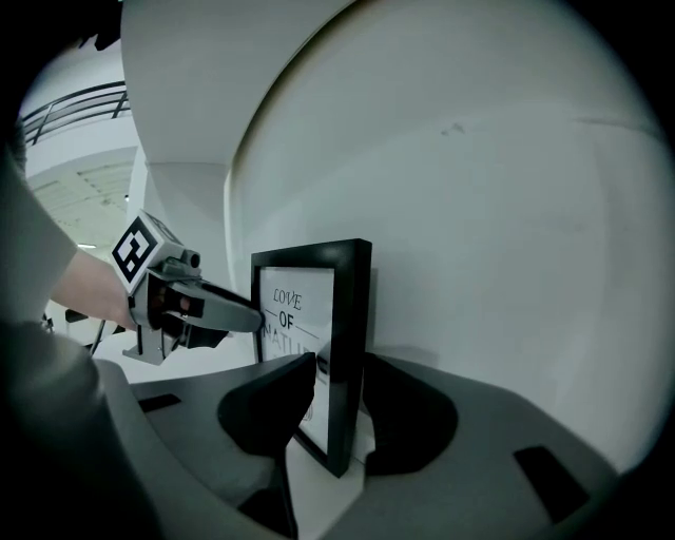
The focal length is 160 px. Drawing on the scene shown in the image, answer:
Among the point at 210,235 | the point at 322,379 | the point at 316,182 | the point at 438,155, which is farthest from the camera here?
the point at 210,235

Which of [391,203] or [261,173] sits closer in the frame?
[391,203]

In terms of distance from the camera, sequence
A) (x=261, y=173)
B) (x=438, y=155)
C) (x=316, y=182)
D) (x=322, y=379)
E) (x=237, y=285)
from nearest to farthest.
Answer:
(x=438, y=155), (x=322, y=379), (x=316, y=182), (x=261, y=173), (x=237, y=285)

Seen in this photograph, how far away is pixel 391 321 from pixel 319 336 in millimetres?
52

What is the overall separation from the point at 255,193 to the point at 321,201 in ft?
0.678

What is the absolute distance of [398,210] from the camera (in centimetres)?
8.3

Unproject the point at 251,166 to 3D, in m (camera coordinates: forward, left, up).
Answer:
(0.267, 0.175, 0.222)

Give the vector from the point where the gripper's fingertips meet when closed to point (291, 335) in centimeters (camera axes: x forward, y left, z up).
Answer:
(2.1, 3.2, 0.1)

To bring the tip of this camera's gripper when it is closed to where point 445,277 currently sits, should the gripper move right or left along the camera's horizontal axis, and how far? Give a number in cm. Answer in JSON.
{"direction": "right", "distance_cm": 6.0}

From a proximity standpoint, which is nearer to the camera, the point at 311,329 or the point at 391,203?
the point at 391,203

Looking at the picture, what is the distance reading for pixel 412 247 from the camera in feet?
0.263

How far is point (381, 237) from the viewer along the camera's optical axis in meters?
0.094

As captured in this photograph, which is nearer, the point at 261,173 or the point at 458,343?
the point at 458,343

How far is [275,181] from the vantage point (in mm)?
194

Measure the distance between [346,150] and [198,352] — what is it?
0.528 meters

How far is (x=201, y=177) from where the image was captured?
0.319m

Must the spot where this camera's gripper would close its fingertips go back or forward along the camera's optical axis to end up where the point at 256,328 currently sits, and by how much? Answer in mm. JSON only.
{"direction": "forward", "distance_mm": 44}

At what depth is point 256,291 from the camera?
0.525ft

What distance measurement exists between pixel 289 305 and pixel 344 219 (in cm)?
8.2

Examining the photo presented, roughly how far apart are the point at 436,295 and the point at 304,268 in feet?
0.292

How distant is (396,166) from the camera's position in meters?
0.079

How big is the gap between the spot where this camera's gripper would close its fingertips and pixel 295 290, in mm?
51

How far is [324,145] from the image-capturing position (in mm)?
118

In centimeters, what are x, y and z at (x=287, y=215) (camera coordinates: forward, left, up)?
(17.9, 5.9, 7.0)

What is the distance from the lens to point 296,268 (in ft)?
0.406

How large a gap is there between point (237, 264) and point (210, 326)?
336 millimetres

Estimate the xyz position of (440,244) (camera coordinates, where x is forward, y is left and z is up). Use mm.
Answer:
(69, -51, 15)
